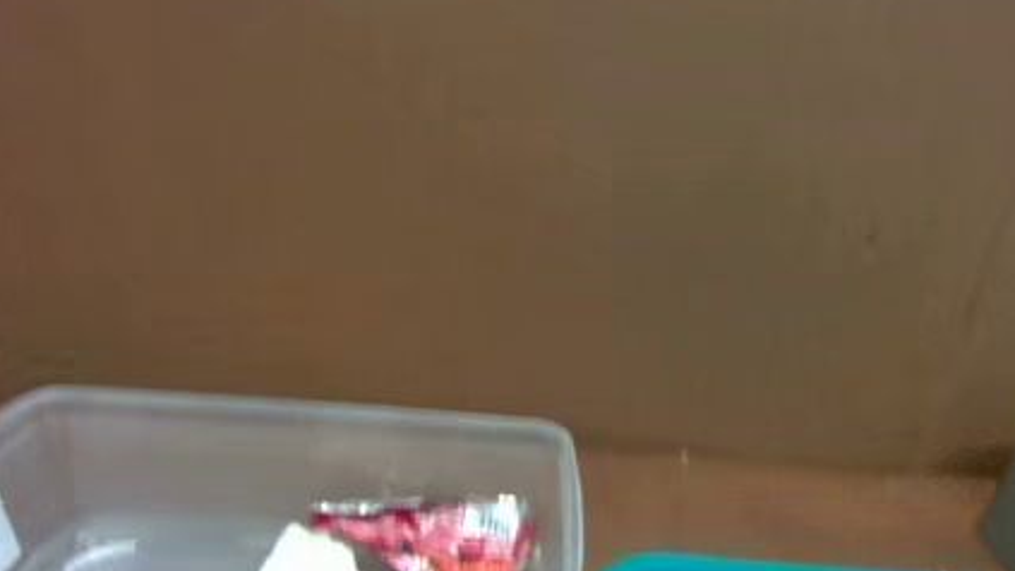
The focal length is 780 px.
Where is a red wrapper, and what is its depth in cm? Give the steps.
Location: (454, 543)
Endpoints: (314, 516), (528, 557)
Apparent span = √((528 − 314)² + (557 − 516)²) = 218 px
Physical span ≈ 12.8 cm
Depth = focal length × physical span ÷ apparent span = 780 × 12.8 ÷ 218 = 45.8 cm
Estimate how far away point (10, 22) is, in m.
0.49
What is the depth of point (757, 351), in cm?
62.3
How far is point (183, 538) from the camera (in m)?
0.49
